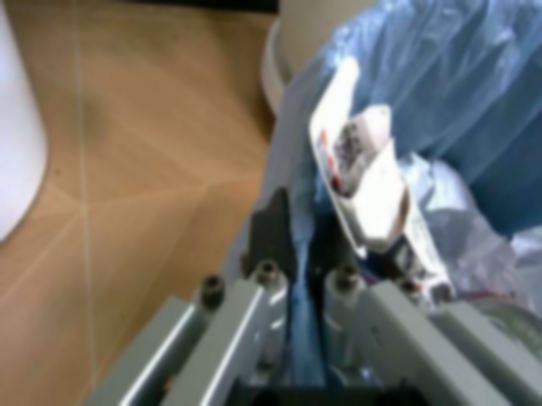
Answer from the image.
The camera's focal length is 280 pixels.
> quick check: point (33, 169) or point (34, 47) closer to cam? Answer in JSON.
{"estimate": "point (33, 169)"}
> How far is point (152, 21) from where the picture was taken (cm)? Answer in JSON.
{"estimate_cm": 66.1}
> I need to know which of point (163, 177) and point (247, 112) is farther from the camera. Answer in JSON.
{"estimate": "point (247, 112)"}
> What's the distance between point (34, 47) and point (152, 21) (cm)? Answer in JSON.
{"estimate_cm": 24.6}
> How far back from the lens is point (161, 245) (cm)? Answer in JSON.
{"estimate_cm": 44.0}
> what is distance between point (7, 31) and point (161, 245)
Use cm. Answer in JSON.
{"estimate_cm": 28.1}
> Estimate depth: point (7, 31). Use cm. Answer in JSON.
{"estimate_cm": 33.6}
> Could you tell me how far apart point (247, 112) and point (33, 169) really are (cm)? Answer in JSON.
{"estimate_cm": 39.5}
